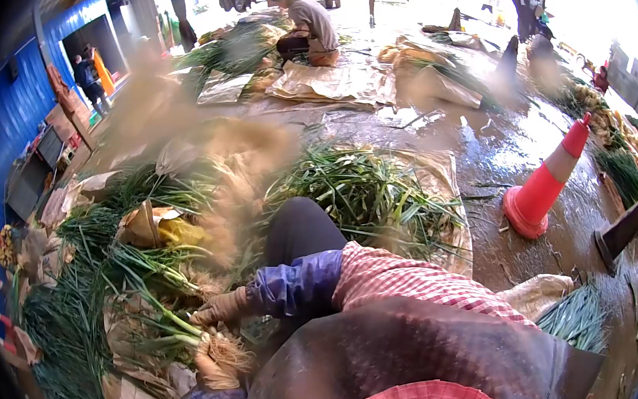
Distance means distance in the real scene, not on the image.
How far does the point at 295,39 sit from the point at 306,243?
2.118m

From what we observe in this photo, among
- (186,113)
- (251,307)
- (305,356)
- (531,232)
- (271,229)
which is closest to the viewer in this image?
(305,356)

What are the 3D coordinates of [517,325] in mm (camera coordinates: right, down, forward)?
(145, 92, 109)

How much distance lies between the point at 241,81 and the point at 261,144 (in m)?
0.998

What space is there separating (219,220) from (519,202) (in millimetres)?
1336

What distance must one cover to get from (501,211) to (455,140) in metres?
0.526

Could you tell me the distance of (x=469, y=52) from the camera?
2.308 meters

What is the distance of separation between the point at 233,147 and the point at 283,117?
0.539 metres

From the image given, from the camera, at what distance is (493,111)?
53.42 inches

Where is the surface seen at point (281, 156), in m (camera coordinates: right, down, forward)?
(-0.195, -0.221, 1.194)

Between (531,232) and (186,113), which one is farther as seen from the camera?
(186,113)

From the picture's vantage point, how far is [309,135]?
4.415ft

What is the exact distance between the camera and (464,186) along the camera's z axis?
1024 mm

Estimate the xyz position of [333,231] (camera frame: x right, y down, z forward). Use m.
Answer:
(0.035, 0.079, 0.574)

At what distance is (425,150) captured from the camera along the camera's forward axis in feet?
3.880

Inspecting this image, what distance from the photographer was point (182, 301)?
642 mm

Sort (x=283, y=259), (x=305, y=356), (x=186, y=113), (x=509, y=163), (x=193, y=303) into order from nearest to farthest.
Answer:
(x=305, y=356), (x=283, y=259), (x=193, y=303), (x=509, y=163), (x=186, y=113)

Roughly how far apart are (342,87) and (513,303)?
1.682 meters

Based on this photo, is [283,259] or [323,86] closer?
[283,259]

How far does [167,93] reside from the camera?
1741mm

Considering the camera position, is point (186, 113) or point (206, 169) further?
point (186, 113)

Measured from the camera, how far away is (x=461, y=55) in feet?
7.228

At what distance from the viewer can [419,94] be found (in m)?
1.470
